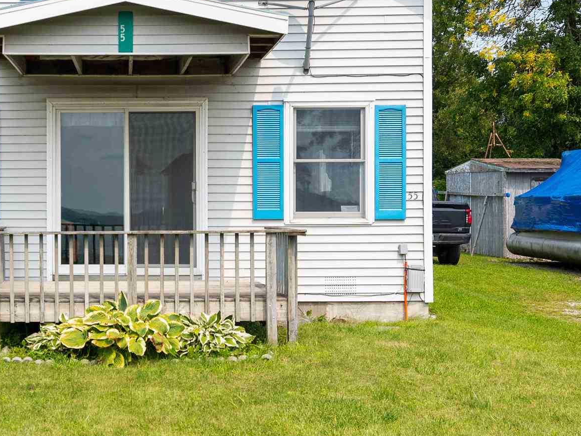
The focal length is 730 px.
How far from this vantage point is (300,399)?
6.16 meters

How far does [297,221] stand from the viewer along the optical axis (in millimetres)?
9583

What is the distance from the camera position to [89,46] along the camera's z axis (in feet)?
24.4

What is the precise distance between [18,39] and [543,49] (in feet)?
66.4

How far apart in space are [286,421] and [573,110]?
809 inches

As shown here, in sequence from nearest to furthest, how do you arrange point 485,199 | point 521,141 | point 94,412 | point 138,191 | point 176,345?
1. point 94,412
2. point 176,345
3. point 138,191
4. point 485,199
5. point 521,141

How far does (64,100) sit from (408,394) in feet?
17.1

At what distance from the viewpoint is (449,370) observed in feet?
24.6

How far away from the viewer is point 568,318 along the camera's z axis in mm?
11181

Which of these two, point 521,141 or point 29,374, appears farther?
point 521,141

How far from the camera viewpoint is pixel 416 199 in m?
9.94

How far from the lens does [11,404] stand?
5.47 meters

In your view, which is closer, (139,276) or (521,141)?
(139,276)

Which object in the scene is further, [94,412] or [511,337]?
[511,337]

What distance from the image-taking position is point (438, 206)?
16573mm

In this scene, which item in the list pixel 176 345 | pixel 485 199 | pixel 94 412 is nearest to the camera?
pixel 94 412

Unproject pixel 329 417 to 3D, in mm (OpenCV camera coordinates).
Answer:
(235, 1481, 5729)

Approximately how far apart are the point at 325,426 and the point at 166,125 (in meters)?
4.84

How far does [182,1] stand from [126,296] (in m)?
3.12

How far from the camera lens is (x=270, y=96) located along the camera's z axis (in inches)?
372

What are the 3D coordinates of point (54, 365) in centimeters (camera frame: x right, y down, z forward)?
(-226, 143, 678)

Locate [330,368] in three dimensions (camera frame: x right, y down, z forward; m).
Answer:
(0.31, 1.41, 7.28)

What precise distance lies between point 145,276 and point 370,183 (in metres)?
3.49
